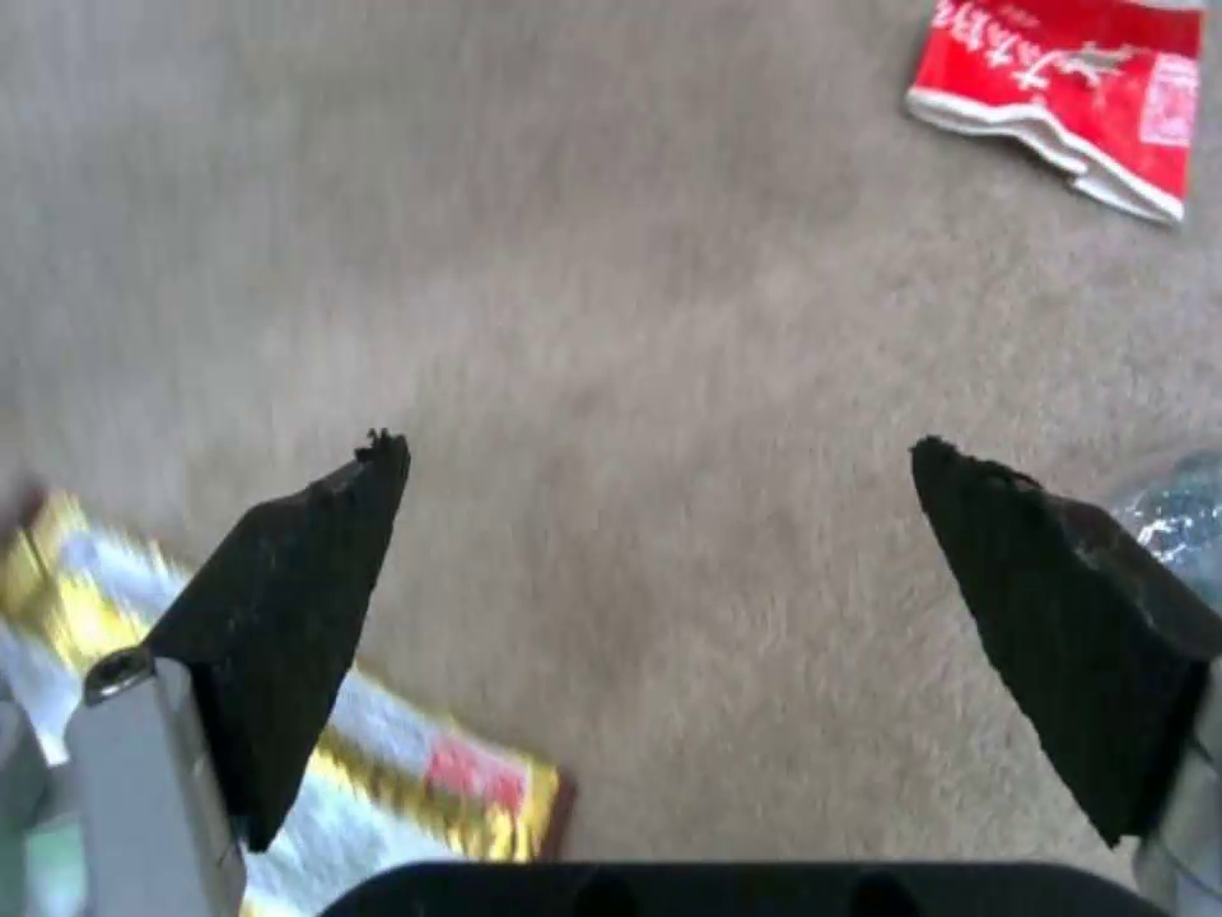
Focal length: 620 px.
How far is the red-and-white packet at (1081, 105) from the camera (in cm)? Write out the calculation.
True span ≈ 16.8 cm
Edge pixels: (905, 93), (1196, 113)
Span in pixels = √((1196 − 905)² + (113 − 93)²) = 292 px
Depth = focal length × true span ÷ span in pixels = 620 × 16.8 ÷ 292 = 35.7 cm
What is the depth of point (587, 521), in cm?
24.5
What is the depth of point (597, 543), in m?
0.24
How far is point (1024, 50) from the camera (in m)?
0.34
